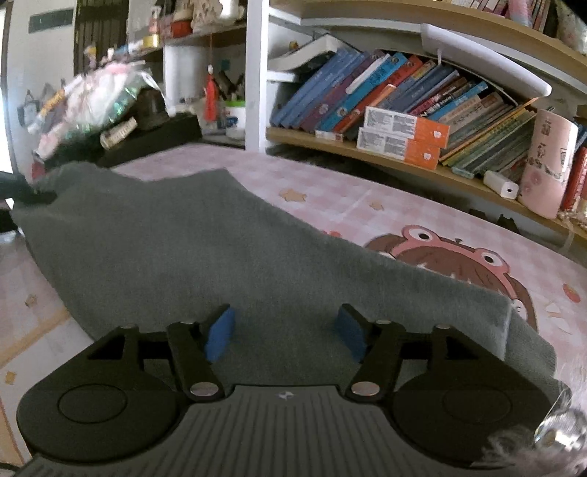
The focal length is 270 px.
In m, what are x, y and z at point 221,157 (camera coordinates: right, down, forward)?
(-0.122, -0.168, 0.500)

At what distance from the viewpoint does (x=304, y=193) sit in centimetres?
35.8

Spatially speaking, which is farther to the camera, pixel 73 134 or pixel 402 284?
pixel 73 134

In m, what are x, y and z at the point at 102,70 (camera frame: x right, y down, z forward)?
(-0.444, -0.424, 0.454)

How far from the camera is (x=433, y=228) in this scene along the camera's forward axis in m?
0.30

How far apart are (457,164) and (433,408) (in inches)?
18.75

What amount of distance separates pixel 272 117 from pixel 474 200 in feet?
1.71

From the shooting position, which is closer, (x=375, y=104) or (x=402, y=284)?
(x=402, y=284)

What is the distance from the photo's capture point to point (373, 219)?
0.31 meters

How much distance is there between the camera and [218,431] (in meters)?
0.04

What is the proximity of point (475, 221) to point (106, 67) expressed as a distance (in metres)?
0.83

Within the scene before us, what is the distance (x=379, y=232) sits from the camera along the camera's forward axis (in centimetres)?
28.2

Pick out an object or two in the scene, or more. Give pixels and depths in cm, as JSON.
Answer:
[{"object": "cartoon-printed cover", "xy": [422, 220], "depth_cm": 31.4}]

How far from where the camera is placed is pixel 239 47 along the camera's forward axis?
2.430 ft

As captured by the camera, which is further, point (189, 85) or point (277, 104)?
point (189, 85)

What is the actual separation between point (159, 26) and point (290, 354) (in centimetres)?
97.5

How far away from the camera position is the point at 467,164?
1.258 feet

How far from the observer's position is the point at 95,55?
122.9 centimetres
